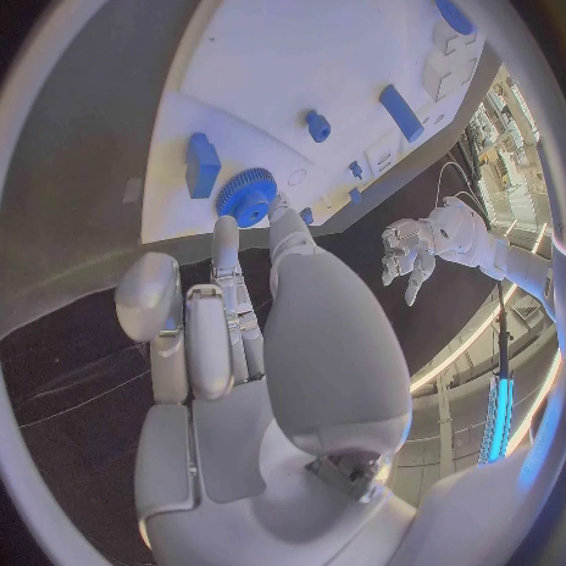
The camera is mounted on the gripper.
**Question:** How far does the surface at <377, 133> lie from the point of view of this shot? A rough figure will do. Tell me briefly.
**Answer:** From the viewpoint of this photo, the surface at <377, 133> is 15 cm away.

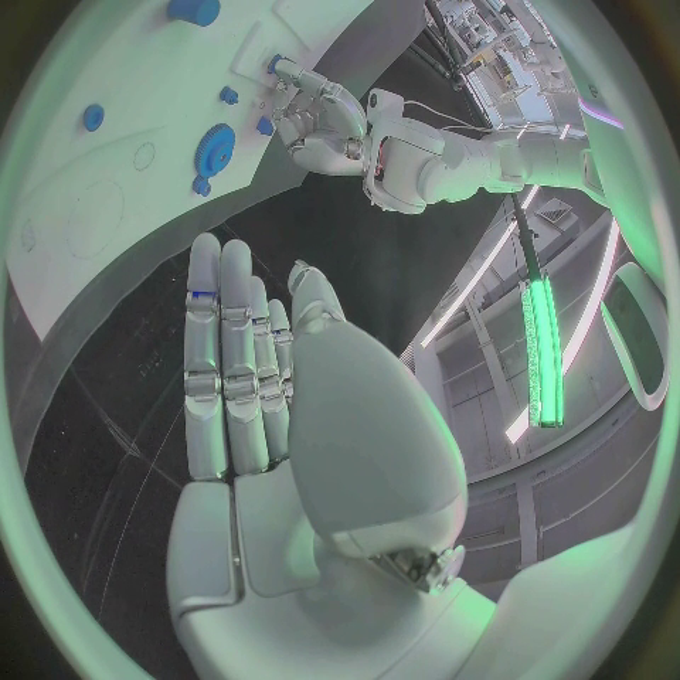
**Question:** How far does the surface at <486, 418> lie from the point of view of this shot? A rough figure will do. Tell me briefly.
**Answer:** From the viewpoint of this photo, the surface at <486, 418> is 204 cm away.

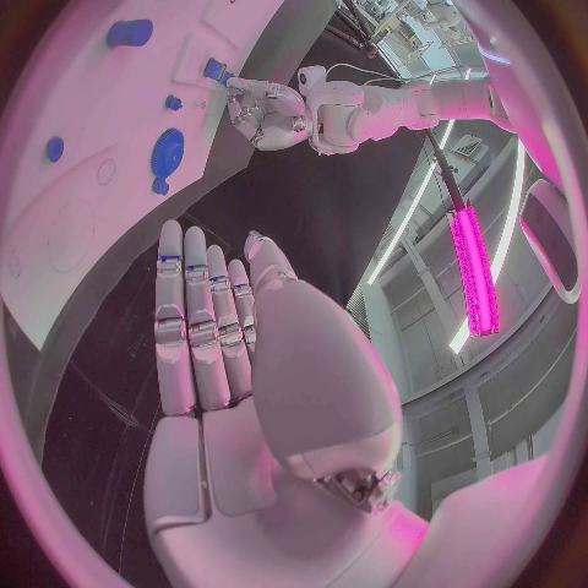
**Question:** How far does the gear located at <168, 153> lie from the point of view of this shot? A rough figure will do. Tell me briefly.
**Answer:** From the viewpoint of this photo, the gear located at <168, 153> is 16 cm away.

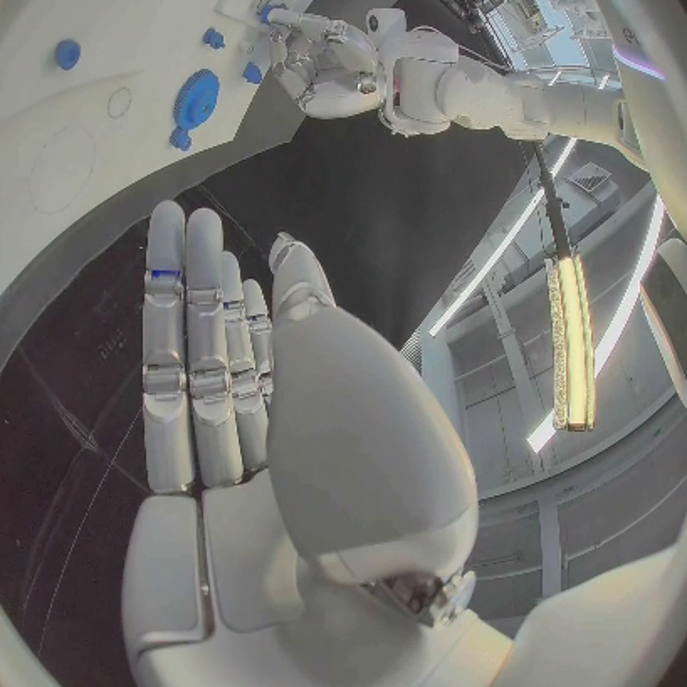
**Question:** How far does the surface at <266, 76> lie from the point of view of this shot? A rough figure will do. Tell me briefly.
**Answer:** From the viewpoint of this photo, the surface at <266, 76> is 24 cm away.

